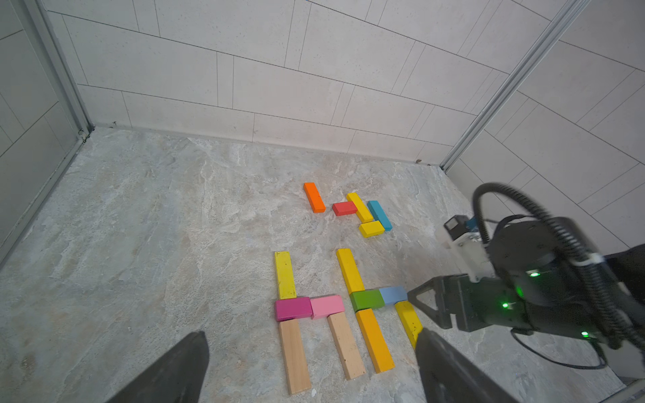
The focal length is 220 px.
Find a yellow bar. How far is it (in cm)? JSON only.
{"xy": [283, 258], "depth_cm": 42.3}
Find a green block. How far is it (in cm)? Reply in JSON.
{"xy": [368, 298], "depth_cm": 41.8}
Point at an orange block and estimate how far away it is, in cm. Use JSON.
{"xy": [314, 197], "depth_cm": 55.1}
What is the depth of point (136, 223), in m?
0.391
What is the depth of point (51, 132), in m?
0.446
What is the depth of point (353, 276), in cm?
44.0
